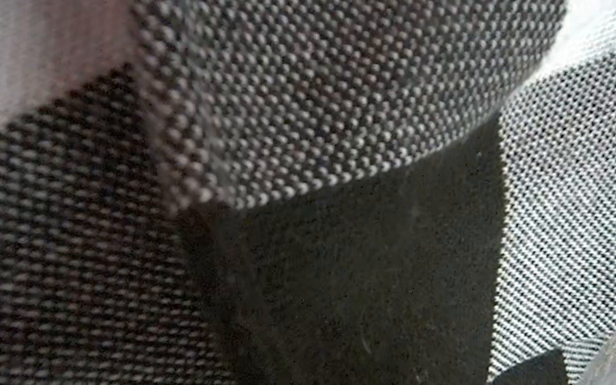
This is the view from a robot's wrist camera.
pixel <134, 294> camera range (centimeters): 11
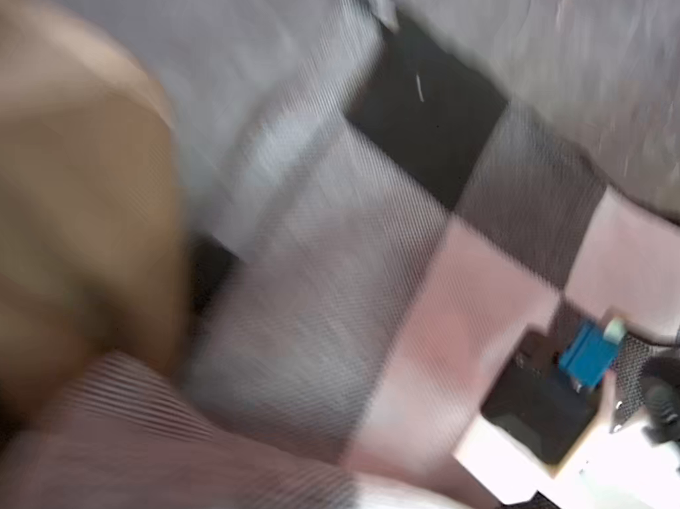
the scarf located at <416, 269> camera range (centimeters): 24
